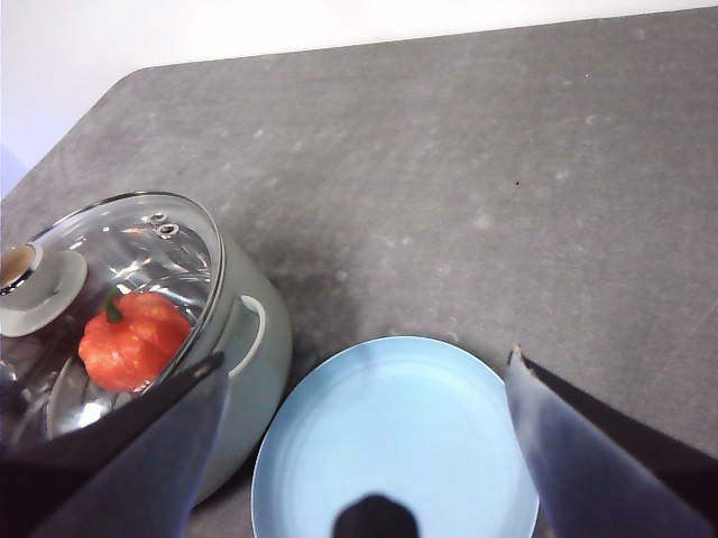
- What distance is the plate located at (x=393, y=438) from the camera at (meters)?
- 0.38m.
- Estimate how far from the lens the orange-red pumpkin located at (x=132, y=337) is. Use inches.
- 15in.
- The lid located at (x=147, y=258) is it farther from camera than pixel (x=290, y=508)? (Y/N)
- Y.
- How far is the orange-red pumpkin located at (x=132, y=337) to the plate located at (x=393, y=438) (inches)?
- 8in.
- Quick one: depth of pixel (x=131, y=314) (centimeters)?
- 40cm.
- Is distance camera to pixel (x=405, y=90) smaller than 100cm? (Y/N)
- Y.
